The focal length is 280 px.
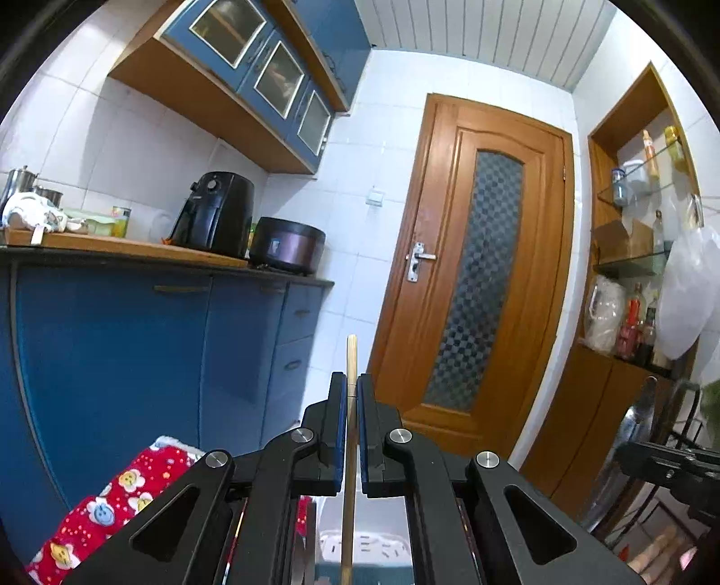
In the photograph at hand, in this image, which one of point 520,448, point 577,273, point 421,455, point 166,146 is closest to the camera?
point 421,455

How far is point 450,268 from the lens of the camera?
47.00 inches

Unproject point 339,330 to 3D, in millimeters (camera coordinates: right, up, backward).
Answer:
(-73, -104, -1350)

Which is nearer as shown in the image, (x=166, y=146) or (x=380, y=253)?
(x=166, y=146)

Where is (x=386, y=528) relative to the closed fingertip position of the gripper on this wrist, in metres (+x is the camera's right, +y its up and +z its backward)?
(0.035, -0.206, -0.102)

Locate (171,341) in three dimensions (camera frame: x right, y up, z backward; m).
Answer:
(-0.390, -0.070, -0.497)

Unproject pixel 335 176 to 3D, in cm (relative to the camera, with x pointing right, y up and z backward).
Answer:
(-9.6, 67.9, -131.9)

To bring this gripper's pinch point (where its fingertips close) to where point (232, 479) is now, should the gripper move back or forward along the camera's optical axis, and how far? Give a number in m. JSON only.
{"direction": "back", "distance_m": 0.065}

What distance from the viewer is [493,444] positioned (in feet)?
3.822

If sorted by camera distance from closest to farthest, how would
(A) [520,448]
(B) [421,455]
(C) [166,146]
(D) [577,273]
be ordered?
(B) [421,455], (C) [166,146], (D) [577,273], (A) [520,448]

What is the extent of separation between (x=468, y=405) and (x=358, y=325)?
2.193 feet

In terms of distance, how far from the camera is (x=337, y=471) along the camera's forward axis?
0.071 metres

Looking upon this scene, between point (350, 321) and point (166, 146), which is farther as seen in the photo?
point (350, 321)

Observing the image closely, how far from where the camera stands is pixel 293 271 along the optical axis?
109.7 cm

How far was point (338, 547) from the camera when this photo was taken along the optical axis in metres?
0.203

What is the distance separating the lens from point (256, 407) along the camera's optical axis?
0.937 m

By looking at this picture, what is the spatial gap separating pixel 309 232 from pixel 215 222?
0.421 metres

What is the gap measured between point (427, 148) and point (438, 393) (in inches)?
47.20

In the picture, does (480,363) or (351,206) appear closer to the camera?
(480,363)

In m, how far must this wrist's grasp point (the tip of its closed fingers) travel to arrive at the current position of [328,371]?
1.282

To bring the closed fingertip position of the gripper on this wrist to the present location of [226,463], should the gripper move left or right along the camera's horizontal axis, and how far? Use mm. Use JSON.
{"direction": "left", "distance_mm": 38}

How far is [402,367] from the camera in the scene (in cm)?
126.0

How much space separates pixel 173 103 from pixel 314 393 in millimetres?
1472

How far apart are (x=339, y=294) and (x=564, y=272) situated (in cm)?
113.2

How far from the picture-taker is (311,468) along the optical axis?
0.072 m

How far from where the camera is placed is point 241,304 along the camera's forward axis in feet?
2.378

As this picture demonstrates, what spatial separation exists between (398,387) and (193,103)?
1.466 meters
